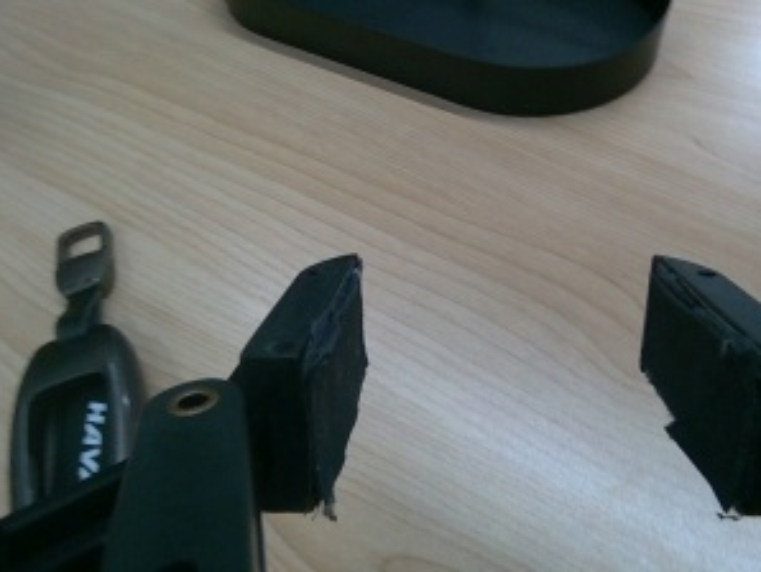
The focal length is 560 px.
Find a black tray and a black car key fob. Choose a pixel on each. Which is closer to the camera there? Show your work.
Black tray: at (522, 37), depth ≈ 32.7 cm
Black car key fob: at (80, 394), depth ≈ 18.4 cm
Depths: 18.4 < 32.7
Closer to the camera: black car key fob
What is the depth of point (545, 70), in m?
0.263
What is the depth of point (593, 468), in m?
0.182
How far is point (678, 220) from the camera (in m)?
0.243
